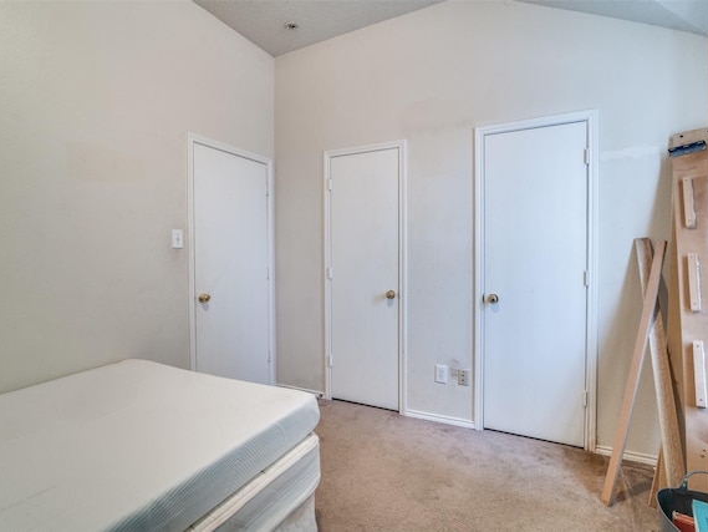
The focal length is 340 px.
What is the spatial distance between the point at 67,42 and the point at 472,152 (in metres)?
2.40

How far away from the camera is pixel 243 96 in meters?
2.84

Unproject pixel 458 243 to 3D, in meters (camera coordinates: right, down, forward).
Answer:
(0.75, -0.16, 2.45)

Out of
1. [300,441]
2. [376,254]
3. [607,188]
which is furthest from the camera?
[376,254]

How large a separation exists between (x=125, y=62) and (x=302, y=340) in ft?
7.62

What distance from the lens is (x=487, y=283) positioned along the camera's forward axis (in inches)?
93.2

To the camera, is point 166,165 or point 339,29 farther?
point 339,29

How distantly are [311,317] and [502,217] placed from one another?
1.74m

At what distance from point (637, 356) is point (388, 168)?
6.36 feet

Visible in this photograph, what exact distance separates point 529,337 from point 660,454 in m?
0.81

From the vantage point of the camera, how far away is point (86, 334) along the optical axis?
186 cm

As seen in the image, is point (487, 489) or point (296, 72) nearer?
point (487, 489)

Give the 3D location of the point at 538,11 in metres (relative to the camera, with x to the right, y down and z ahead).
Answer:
(1.17, -1.61, 2.18)

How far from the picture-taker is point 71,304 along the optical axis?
180cm

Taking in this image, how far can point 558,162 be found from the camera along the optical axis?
7.09ft

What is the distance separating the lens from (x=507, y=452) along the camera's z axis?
83.3 inches

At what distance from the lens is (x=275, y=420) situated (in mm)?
1284

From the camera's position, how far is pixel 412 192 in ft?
8.53

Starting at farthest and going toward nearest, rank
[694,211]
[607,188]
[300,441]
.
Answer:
1. [607,188]
2. [694,211]
3. [300,441]

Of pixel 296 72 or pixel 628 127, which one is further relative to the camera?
pixel 296 72

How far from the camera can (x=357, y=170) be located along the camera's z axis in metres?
2.80

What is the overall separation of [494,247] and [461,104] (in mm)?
1038

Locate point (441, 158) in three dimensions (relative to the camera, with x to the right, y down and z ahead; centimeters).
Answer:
(63, -78, 250)
